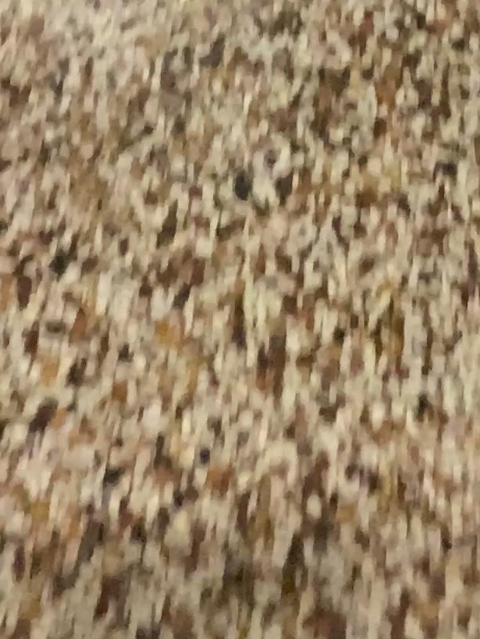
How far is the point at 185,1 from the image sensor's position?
1.39 meters

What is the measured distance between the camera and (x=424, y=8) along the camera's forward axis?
4.52 feet

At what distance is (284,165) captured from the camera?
4.24ft

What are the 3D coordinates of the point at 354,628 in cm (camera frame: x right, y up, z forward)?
(10, -26, 109)

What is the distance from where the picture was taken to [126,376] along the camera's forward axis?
1.20 m

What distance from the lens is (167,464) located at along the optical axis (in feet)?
3.81

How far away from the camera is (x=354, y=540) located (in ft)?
3.70

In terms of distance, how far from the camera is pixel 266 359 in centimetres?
120

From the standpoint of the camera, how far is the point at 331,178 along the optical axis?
1286 mm

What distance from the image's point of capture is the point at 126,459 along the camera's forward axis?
116 centimetres
